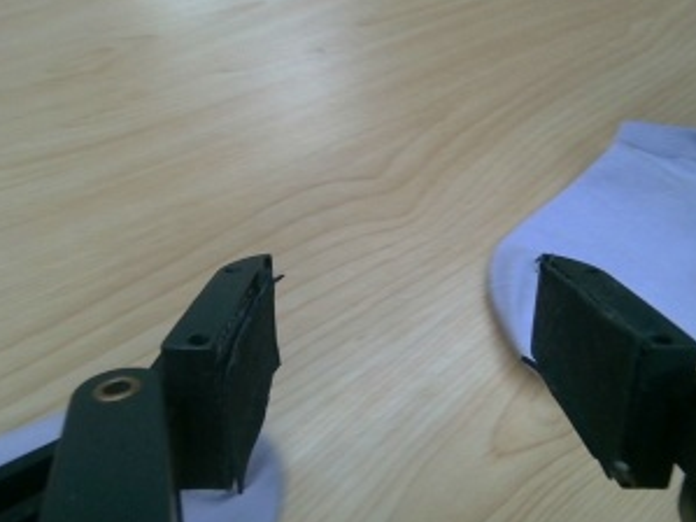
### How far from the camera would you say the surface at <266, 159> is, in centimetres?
about 23.7 cm

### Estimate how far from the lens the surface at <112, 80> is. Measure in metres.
about 0.265 m

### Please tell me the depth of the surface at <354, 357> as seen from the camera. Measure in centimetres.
about 18.2 cm

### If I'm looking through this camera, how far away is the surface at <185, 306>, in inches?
about 7.5 in

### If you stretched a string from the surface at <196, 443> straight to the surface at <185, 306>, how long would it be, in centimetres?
about 12.6 cm

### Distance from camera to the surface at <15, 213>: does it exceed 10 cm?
yes

